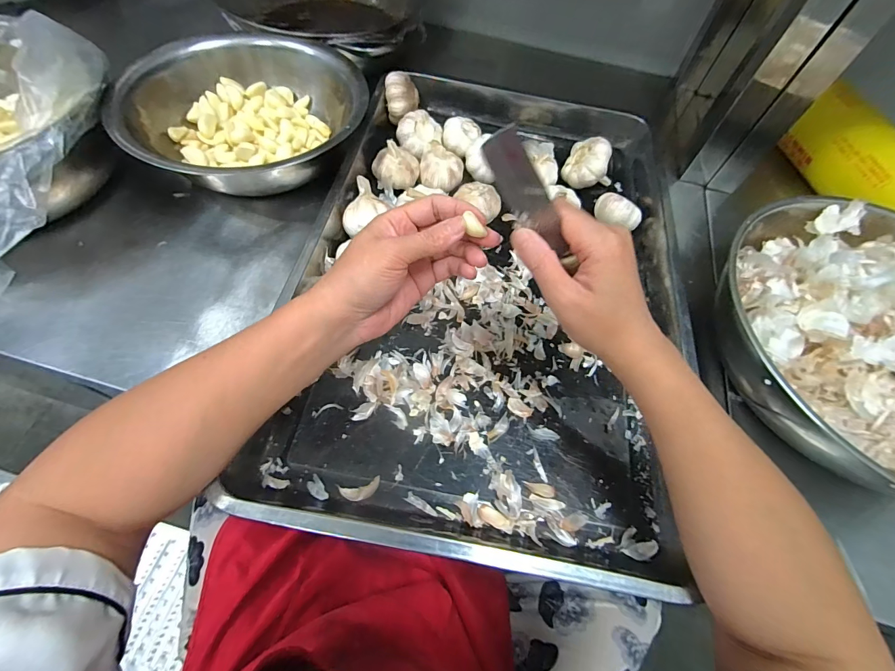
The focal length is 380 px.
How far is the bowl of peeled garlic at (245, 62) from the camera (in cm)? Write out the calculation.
Edge pixels: (114, 84), (355, 131)
Actual size ≈ 29.8 cm
Size in pixels = sqrt((355 - 114)^2 + (131 - 84)^2) = 246 px
Depth = focal length * actual size / size in pixels = 380 * 29.8 / 246 = 46.0 cm
